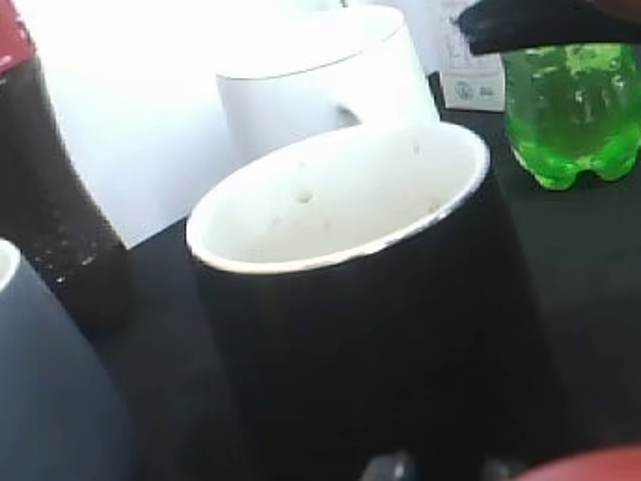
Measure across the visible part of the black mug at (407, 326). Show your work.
True size ≈ 7.7 cm
Opposite edges: (230, 382), (529, 289)
Apparent size = √((529 - 230)² + (382 - 289)²) = 313 px
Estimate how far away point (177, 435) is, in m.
0.293
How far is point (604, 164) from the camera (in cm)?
38.1
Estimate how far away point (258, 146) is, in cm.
35.1
